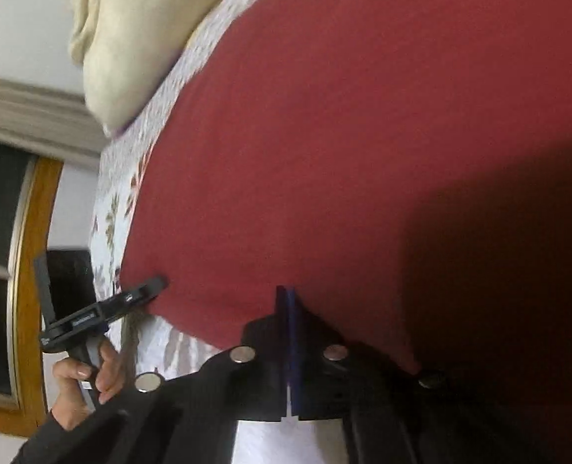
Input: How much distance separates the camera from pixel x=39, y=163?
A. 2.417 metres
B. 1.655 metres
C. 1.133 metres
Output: C.
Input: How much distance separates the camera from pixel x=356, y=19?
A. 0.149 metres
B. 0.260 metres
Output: A.
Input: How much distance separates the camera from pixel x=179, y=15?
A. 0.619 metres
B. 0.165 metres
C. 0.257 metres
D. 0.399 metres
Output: D.
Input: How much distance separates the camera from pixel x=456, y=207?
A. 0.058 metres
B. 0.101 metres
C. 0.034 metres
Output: B.
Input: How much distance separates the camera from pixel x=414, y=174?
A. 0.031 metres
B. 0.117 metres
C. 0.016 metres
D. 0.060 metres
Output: B.
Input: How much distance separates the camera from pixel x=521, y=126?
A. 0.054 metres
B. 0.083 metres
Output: B.
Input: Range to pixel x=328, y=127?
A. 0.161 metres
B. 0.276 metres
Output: A.
